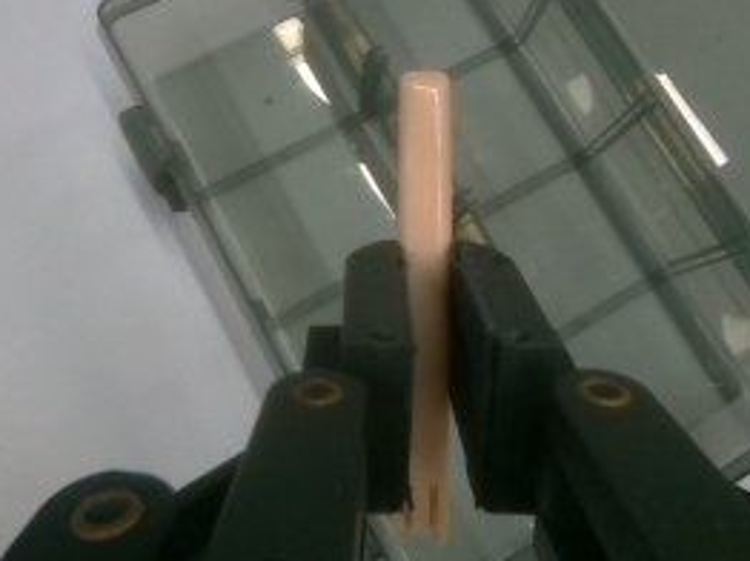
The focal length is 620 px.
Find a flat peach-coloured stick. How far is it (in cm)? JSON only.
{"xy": [419, 210], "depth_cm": 8.9}
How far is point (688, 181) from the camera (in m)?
0.184
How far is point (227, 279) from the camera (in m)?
0.200
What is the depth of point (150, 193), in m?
0.204
